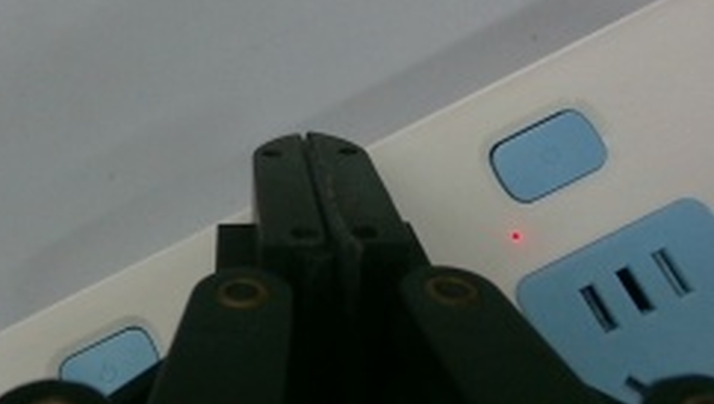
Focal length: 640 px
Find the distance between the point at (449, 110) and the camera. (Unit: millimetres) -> 116 millimeters.
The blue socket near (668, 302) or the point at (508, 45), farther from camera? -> The point at (508, 45).
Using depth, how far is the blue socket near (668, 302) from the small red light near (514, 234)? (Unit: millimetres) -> 25 millimeters.
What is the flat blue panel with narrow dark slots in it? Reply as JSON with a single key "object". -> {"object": "power socket"}
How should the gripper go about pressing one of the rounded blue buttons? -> Keep the jaws closed and push gently on the middle of the button with their tips, staying clear of the socket slots.
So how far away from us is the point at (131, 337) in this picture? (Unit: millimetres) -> 109 millimeters.
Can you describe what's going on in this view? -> A black two-fingered gripper with its jaws nearly closed reaches over a white power strip lying at an angle. The strip has blue rounded buttons, a blue outlet and a tiny glowing dot. Behind it is a plain grey surface.
